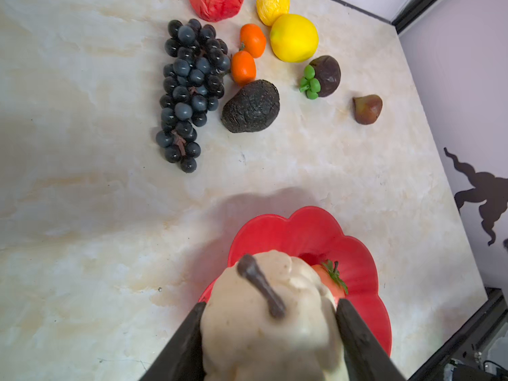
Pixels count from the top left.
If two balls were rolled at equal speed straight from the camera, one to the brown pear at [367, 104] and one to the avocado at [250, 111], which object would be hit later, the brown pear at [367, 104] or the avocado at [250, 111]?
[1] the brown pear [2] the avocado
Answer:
[1] the brown pear
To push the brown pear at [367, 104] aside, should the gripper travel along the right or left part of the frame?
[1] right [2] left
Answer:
[1] right
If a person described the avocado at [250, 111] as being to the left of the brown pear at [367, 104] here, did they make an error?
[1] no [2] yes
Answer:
[1] no
